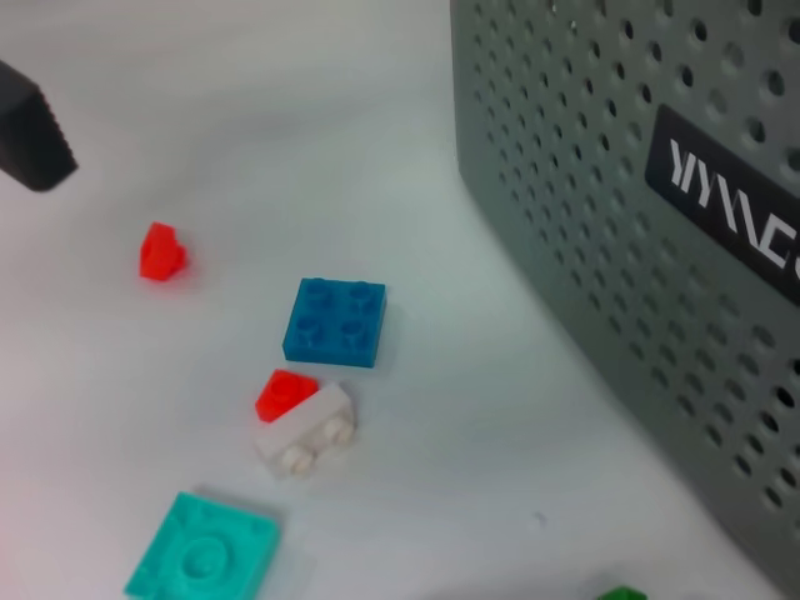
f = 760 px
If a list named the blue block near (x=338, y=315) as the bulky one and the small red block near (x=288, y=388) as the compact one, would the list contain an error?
no
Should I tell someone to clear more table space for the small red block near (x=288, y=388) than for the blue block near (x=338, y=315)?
no
